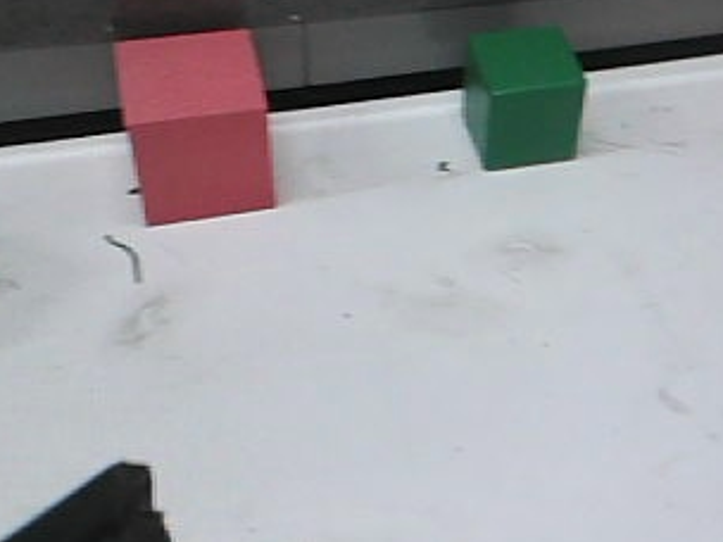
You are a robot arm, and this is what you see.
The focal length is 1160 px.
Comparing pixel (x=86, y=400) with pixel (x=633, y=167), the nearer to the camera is pixel (x=86, y=400).
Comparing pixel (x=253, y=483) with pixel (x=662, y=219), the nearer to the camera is pixel (x=253, y=483).
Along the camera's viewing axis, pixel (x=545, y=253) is 53.2 centimeters out.
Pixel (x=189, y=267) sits 52.9 centimeters from the camera.
